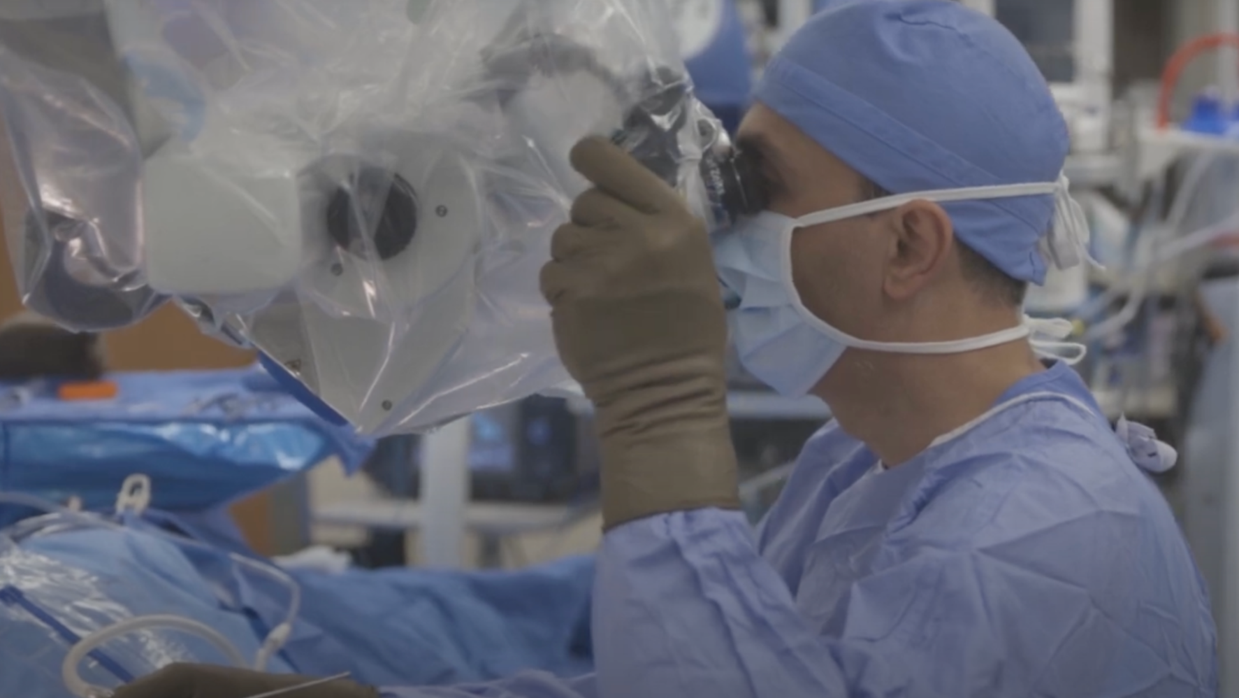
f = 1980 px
Looking at this photo, what's the depth of the white face mask?
a: 27.1 inches b: 52.9 inches
b: 52.9 inches
If I'm looking through this camera, how far away is the tan surgical glove at (642, 338)?
a: 87.9 inches b: 46.7 inches c: 24.8 inches
b: 46.7 inches
Estimate the distance between the camera and the black lens at (373, 213).
a: 30.4 inches b: 19.7 inches c: 47.1 inches d: 72.8 inches
c: 47.1 inches
how far away is pixel (277, 54) from the camera in this shot
a: 28.9 inches b: 46.8 inches c: 75.9 inches
b: 46.8 inches
What distance separates pixel (629, 333) from the camera?
a: 10.8 inches b: 22.5 inches c: 46.7 inches d: 5.2 inches
c: 46.7 inches
Estimate how far from the lens pixel (1041, 592) is.
a: 46.8 inches b: 102.1 inches
a: 46.8 inches
How far off is pixel (351, 338) from whoever took this picture?
a: 48.9 inches b: 214.1 inches c: 102.3 inches d: 23.4 inches
a: 48.9 inches
